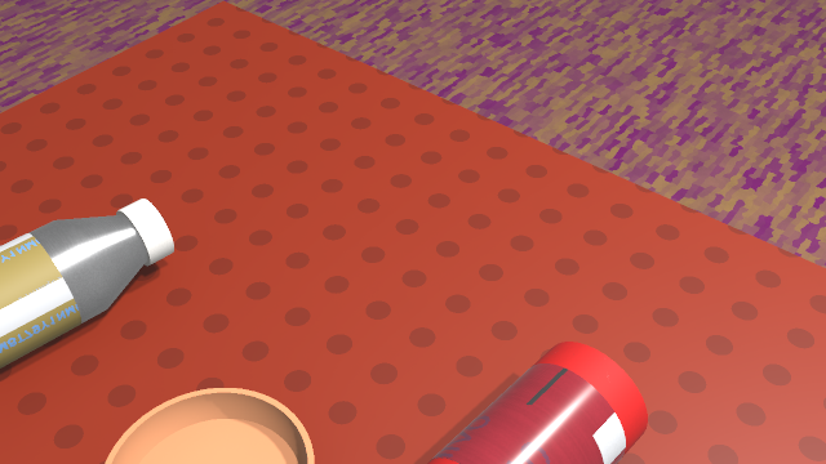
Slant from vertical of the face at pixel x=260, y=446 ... 90°
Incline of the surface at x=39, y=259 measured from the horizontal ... 22°
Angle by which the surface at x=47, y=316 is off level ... 81°
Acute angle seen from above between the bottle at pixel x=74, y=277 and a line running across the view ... 42°
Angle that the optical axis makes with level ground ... 43°
